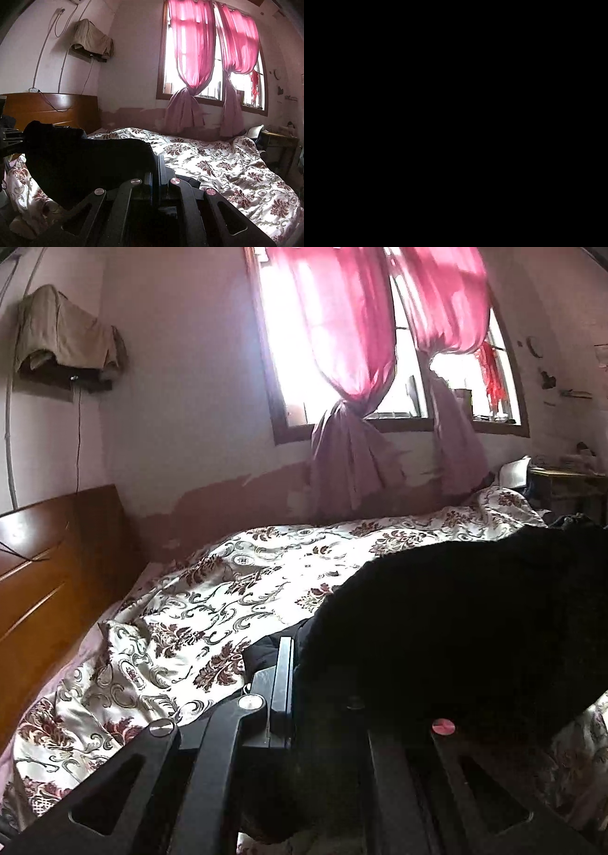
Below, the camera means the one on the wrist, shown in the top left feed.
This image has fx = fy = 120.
Taking depth into account, what's the distance between the spot at (204, 97) and the spot at (202, 130)? Tell me briefly. Answer: The distance is about 0.45 m.
Distance of the spot at (202, 170) from the lens? Tell me briefly. Answer: It's 0.59 m away.
dist the spot at (59, 69) to the spot at (202, 170)? Tell me briefly. Answer: That's roughly 1.65 m.
nearer the camera? the spot at (59, 69) or the spot at (185, 39)
Tell me briefly. Answer: Closer: the spot at (59, 69)
i need the depth for the spot at (204, 97)
Tell me briefly. Answer: 1.47 m.
Straight-line distance, the spot at (185, 39) to the spot at (240, 107)? Tell me briefly. Answer: Estimated: 1.25 m.
